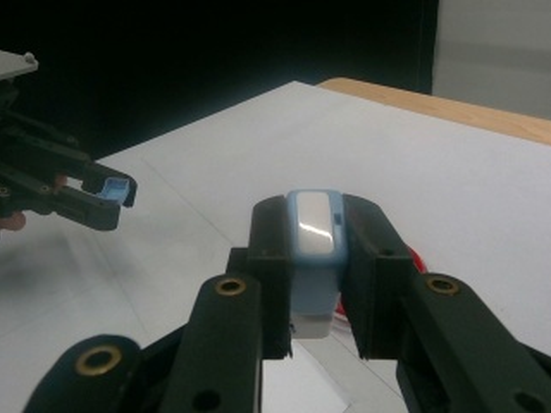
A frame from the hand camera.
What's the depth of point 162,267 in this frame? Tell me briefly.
Somewhere near 12.2 inches.
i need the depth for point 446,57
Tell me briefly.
Roughly 62.0 inches.
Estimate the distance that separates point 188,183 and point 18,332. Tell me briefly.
approx 8.2 inches
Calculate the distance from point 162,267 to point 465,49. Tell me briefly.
Roughly 64.3 inches.
